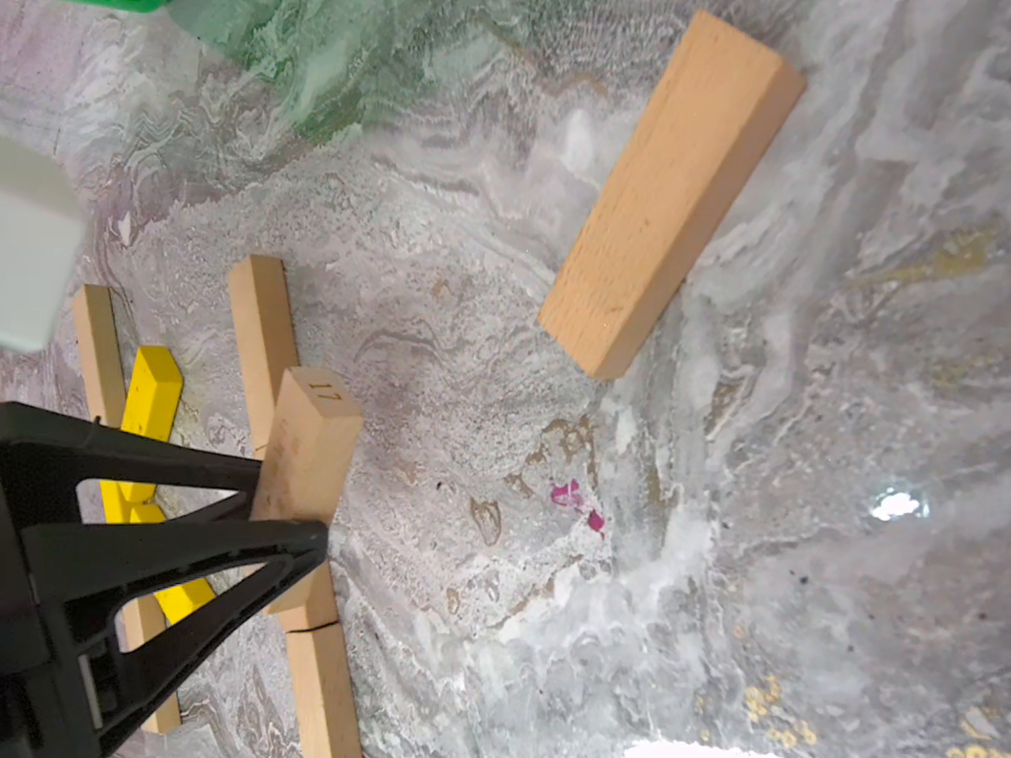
To pick up the wood block located at (726, 95), how wide is it across? Reply in plain English.
Answer:
The real width of the wood block located at (726, 95) is roughly 2.8 cm.
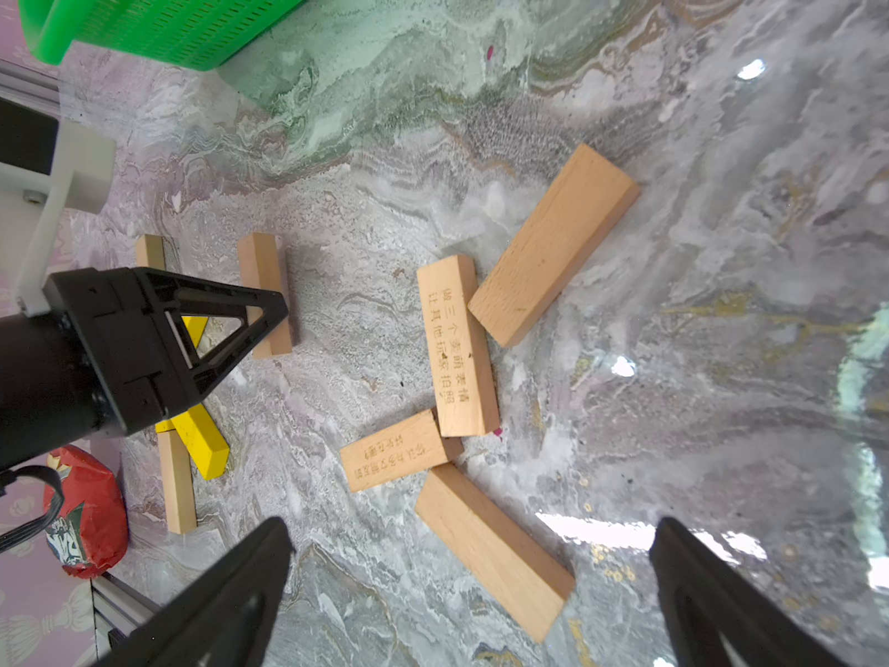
To pick up the wooden block located at (593, 193), how wide is it across? Reply in plain English.
Answer:
The real width of the wooden block located at (593, 193) is roughly 2.7 cm.
